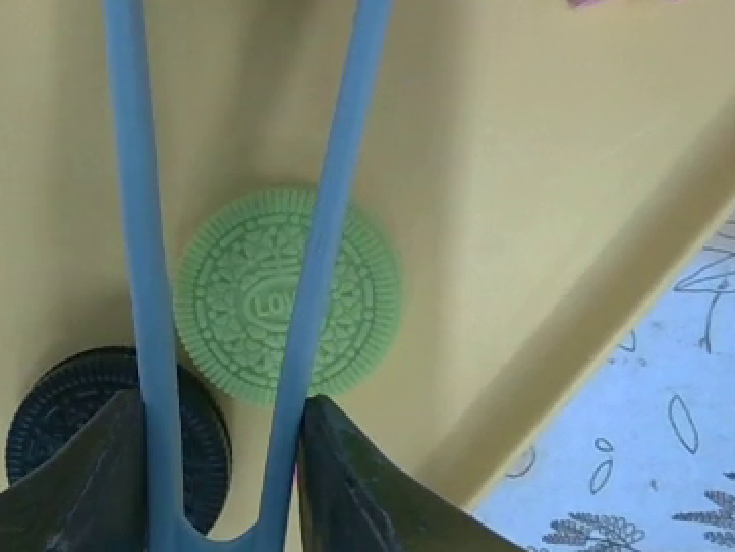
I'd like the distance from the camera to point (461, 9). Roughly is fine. 173 millimeters.
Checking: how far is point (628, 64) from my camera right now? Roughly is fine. 177 millimeters.
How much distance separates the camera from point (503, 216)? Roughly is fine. 180 millimeters.
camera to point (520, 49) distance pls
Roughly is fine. 175 millimeters.
